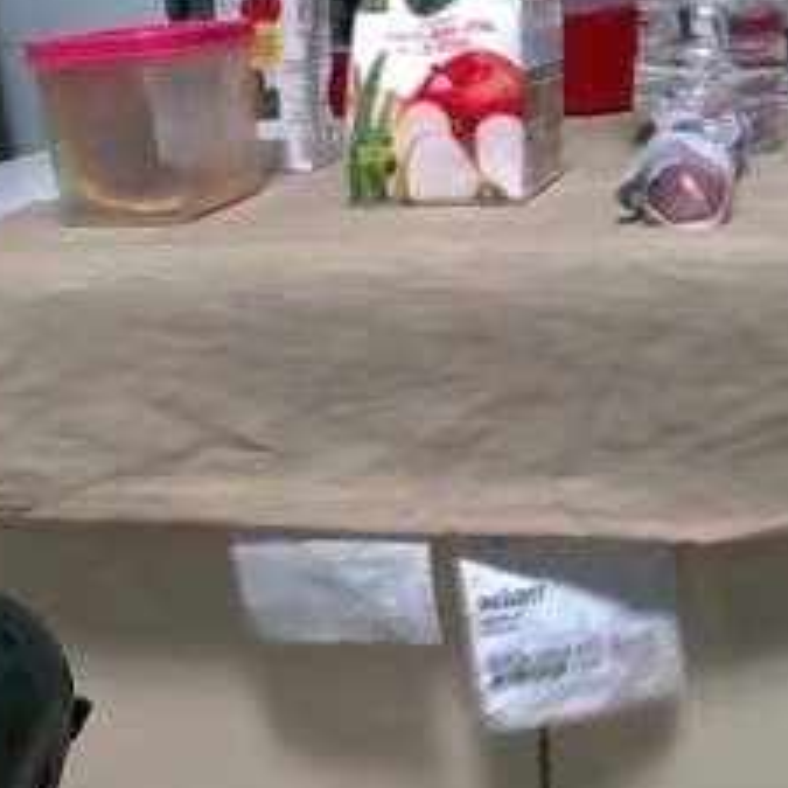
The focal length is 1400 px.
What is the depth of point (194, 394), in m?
0.465
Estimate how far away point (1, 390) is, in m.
0.481
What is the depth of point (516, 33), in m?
0.485
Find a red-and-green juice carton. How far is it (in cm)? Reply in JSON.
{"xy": [460, 26], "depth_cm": 49.0}
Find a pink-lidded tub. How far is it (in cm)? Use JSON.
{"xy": [148, 110], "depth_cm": 49.7}
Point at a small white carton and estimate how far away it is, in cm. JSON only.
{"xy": [281, 26], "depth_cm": 59.7}
